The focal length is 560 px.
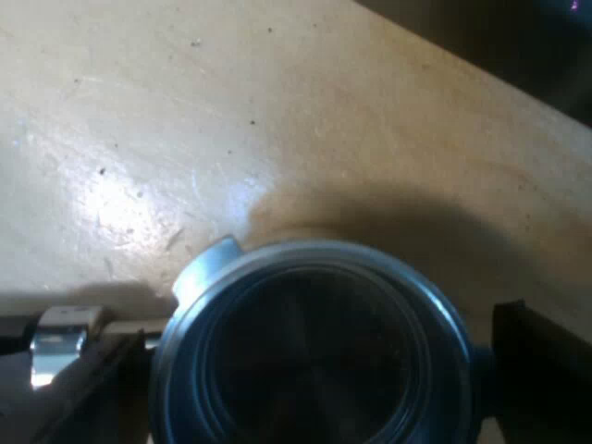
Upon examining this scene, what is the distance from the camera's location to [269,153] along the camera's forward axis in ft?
0.43

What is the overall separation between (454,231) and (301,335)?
4.3cm

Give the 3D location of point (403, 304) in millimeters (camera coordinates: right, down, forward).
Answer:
(20, 14, 111)

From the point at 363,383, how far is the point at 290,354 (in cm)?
1.7

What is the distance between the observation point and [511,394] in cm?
9.9

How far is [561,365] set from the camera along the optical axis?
3.39 inches

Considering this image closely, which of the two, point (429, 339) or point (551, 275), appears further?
point (551, 275)

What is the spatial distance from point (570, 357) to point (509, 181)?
0.05 meters

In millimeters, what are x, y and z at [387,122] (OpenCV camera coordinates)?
(19, -25, 127)

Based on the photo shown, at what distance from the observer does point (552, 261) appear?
0.13 metres

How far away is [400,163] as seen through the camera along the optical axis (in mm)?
129

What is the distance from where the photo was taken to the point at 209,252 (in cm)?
13.1

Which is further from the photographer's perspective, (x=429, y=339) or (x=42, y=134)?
(x=42, y=134)

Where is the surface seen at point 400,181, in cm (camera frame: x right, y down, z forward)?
(2.2, -1.2, 12.9)

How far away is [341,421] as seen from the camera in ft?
0.41

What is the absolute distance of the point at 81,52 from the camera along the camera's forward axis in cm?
12.8

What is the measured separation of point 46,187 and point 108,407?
7.0 cm

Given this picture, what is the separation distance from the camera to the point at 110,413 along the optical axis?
86 millimetres

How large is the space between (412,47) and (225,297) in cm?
6.7

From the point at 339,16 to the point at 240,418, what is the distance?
90mm

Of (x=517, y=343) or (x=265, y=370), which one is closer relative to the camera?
(x=517, y=343)
